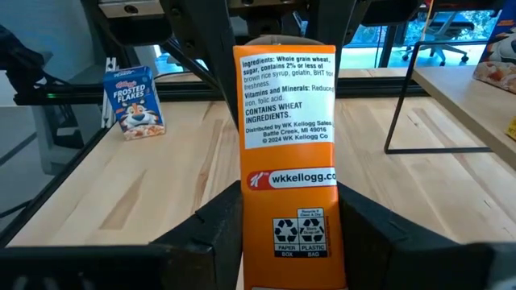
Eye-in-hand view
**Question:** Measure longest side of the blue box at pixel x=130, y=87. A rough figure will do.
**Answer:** 13 cm

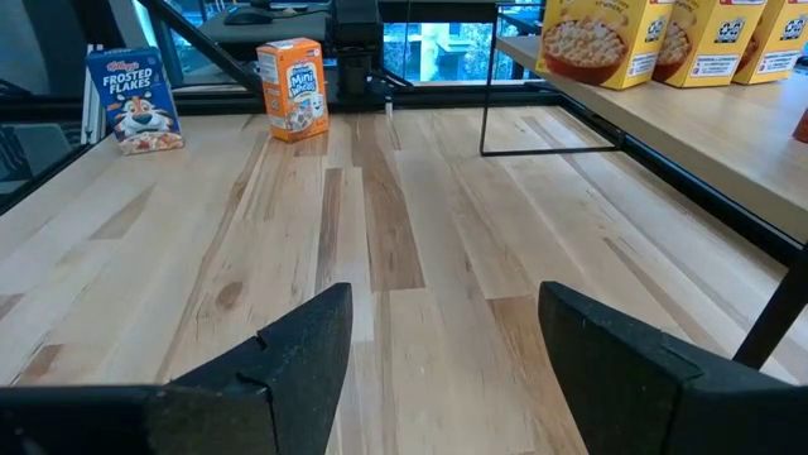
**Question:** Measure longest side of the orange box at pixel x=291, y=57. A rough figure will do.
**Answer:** 13 cm

